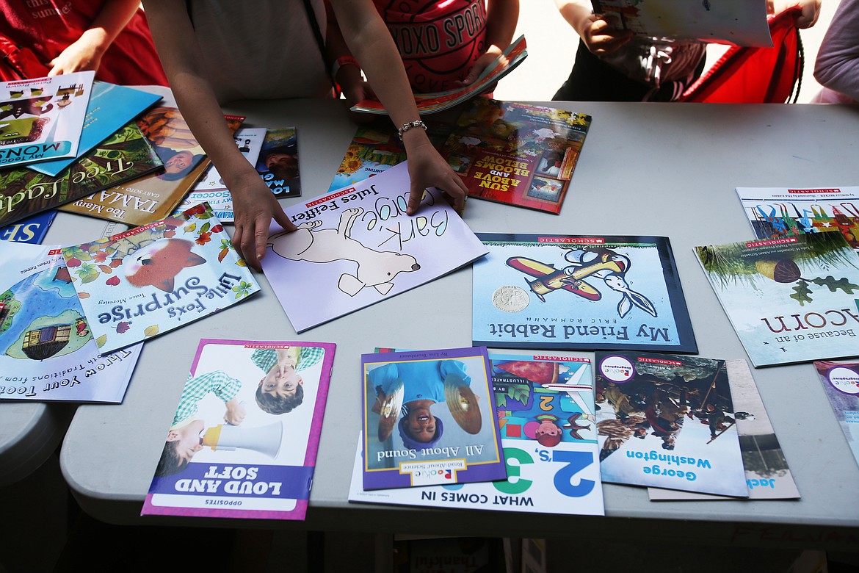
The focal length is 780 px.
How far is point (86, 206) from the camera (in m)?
0.98
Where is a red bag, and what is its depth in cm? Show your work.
Pixel: (755, 70)
Opposite edges: (678, 101), (802, 45)
Apparent size = sqrt((802 - 678)**2 + (101 - 45)**2) = 136 px
Real size ~ 19.4 cm
Distance = focal length * real size / apparent size = 780 * 19.4 / 136 = 111.3 cm
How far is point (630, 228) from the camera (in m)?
0.93
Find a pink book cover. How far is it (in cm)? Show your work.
Pixel: (244, 431)
Opposite edges: (187, 516), (306, 342)
Apparent size = sqrt((306 - 187)**2 + (516 - 342)**2) = 211 px
Real size ~ 20.5 cm
Distance = focal length * real size / apparent size = 780 * 20.5 / 211 = 75.8 cm
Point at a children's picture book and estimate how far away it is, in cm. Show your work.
Pixel: (527, 444)
Opposite edges: (350, 501), (592, 405)
Apparent size = sqrt((592 - 350)**2 + (501 - 405)**2) = 260 px
Real size ~ 24.8 cm
Distance = focal length * real size / apparent size = 780 * 24.8 / 260 = 74.4 cm
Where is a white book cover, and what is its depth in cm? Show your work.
Pixel: (363, 247)
Opposite edges: (267, 277), (459, 218)
Apparent size = sqrt((459 - 267)**2 + (277 - 218)**2) = 201 px
Real size ~ 23.5 cm
Distance = focal length * real size / apparent size = 780 * 23.5 / 201 = 91.2 cm
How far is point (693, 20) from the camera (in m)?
1.02
